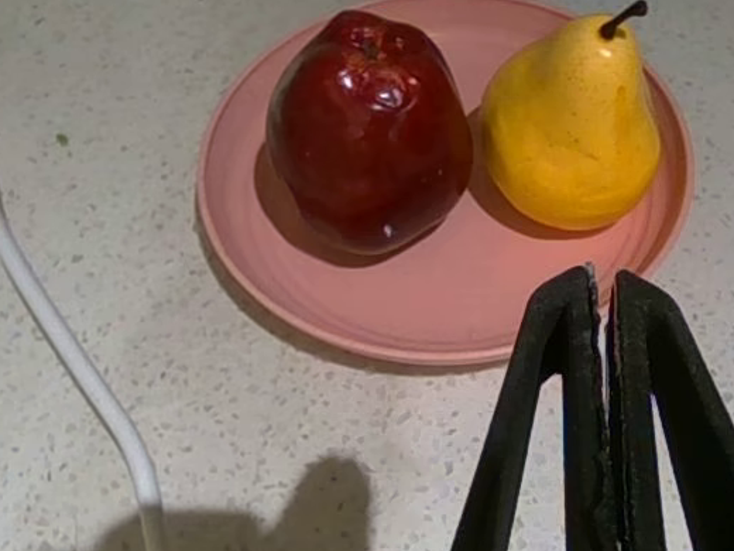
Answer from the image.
Does the left side of the frame lie nearer to the yellow pear than the right side does? no
Suppose a camera move to centre the yellow pear is too small. Which side of centre will the yellow pear still be on, left or right? right
